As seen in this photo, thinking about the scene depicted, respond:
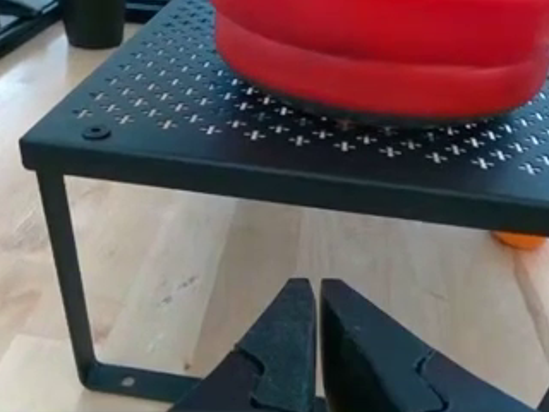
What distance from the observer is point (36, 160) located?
0.184 metres

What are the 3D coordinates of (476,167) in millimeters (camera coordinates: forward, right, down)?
(187, 67, -13)

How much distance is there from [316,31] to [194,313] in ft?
0.607

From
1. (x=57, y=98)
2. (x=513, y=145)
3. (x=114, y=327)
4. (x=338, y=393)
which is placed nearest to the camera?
(x=338, y=393)

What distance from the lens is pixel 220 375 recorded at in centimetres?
6.7

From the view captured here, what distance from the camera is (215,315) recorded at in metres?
0.306

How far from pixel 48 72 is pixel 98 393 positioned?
412mm

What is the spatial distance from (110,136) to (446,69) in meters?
0.112

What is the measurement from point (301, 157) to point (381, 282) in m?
0.174

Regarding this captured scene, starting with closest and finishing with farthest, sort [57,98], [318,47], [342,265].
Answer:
[318,47] < [342,265] < [57,98]

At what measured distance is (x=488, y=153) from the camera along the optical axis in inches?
7.66

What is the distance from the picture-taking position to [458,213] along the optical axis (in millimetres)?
176

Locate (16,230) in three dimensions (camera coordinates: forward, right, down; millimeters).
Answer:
(353, -167, 16)

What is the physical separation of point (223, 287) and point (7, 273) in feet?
0.415

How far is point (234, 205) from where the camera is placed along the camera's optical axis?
0.396 meters

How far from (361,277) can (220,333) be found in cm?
9.6

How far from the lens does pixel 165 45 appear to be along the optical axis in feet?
0.871

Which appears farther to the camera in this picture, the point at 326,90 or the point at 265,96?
the point at 265,96

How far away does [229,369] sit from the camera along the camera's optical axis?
6.9 centimetres

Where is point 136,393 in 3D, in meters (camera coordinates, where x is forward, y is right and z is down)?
(0.258, -0.065, 0.088)

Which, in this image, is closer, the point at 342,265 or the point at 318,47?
the point at 318,47

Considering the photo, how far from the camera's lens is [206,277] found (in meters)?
0.330

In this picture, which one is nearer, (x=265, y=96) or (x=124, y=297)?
(x=265, y=96)
